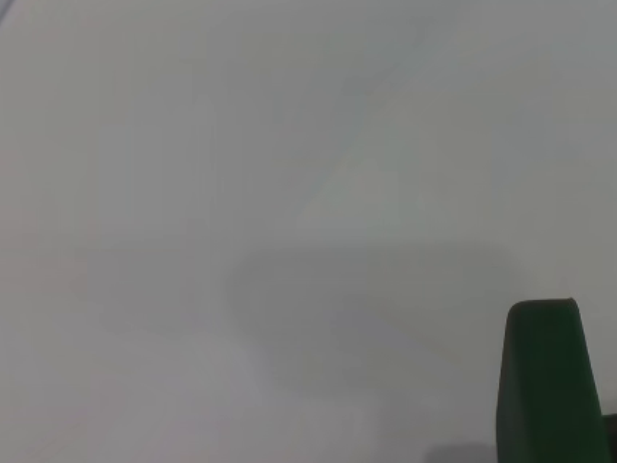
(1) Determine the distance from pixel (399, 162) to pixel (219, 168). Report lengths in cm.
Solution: 7.6 cm
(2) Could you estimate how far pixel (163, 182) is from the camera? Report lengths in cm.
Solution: 37.5 cm
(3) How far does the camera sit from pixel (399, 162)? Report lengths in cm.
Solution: 35.5 cm
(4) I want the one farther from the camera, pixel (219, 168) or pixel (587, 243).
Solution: pixel (219, 168)
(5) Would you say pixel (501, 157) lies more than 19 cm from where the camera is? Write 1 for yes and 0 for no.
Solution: 1
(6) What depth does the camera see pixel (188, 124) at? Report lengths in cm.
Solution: 39.2 cm
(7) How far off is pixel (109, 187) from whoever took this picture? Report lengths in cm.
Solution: 38.0 cm
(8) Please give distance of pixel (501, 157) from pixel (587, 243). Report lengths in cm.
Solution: 5.1 cm
